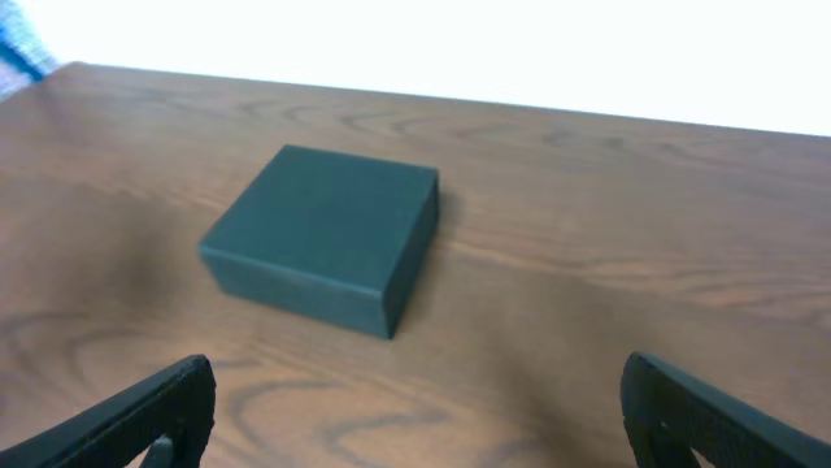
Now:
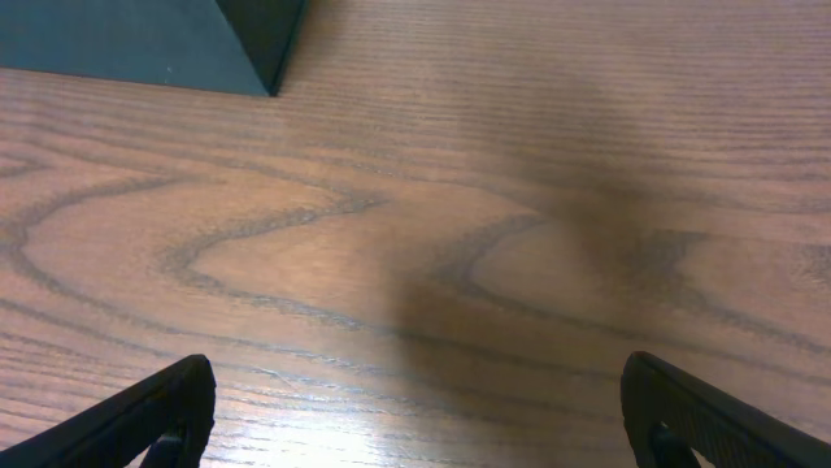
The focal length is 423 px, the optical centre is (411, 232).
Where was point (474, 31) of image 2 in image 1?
[509, 316]
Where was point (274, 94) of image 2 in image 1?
[390, 338]
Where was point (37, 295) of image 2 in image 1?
[244, 445]
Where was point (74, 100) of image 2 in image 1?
[277, 325]
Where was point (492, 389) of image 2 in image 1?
out of view
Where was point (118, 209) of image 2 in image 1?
[296, 398]
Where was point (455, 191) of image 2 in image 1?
[491, 417]
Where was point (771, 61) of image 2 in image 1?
[683, 360]
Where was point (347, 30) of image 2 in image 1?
[435, 304]
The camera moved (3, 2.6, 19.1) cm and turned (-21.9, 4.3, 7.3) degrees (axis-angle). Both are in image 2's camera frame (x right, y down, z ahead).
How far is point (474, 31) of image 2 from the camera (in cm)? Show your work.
In image 1: (509, 316)
Lens distortion: small
Corrected for the turn = (509, 316) rotated by (21.9, -4.3, -7.3) degrees = (475, 142)
Parallax in y = 142 - 31 = 111 px
Pixels from centre = 142 - 232 = -90 px
Depth = (focal length · move down - pixels from centre · move ahead) / parallax = (423 · 2.6 - (-90) · 19.1) / 111 = (1099.8 - (-1719)) / 111 = 2818.8 / 111 = 25.4 cm
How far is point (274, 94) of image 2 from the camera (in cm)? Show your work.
In image 1: (390, 338)
Lens distortion: small
Corrected for the turn = (390, 338) rotated by (21.9, -4.3, -7.3) degrees = (362, 178)
Parallax in x = 362 - 274 = 88 px
Pixels from centre = 362 - 411 = -49 px
Depth = (focal length · move right - pixels from centre · move ahead) / parallax = (423 · 3 - (-49) · 19.1) / 88 = (1269 - (-935.9)) / 88 = 2204.9 / 88 = 25.1 cm
